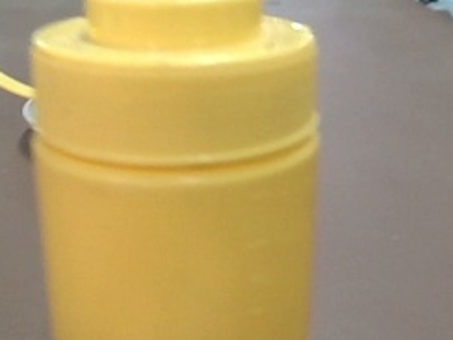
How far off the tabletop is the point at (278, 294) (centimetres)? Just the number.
11.6
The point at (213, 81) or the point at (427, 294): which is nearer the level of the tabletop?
point at (427, 294)
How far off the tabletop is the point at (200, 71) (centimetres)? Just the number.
16.3
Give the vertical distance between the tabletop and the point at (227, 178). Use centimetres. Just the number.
14.4
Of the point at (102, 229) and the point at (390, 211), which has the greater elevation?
point at (102, 229)
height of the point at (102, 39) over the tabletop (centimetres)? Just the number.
16.6
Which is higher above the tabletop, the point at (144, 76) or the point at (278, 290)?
point at (144, 76)
